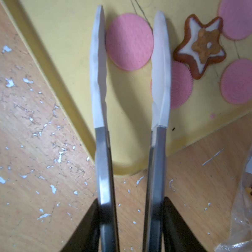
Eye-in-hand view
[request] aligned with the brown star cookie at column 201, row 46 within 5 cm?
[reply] no
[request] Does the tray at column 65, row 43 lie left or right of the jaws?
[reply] left
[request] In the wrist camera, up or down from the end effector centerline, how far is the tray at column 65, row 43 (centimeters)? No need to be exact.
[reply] up: 9 cm
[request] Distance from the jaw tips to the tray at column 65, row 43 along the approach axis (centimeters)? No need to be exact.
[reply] 7 cm
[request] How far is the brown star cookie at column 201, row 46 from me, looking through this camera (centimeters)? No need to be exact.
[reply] 12 cm
